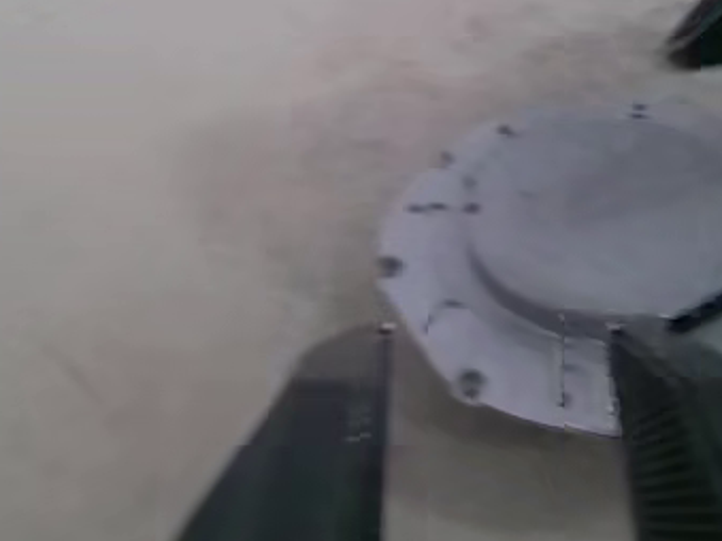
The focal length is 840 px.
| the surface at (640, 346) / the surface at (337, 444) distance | 3.5 centimeters. |
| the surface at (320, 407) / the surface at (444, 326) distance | 7.9 centimeters. |
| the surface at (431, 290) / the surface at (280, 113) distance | 10.4 centimeters. |
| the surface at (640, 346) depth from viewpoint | 8.6 centimeters. |
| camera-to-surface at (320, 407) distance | 7.6 centimeters. |
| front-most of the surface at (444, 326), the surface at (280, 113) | The surface at (444, 326). |
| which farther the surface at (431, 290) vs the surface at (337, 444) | The surface at (431, 290). |
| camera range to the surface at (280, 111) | 24.5 centimeters. |
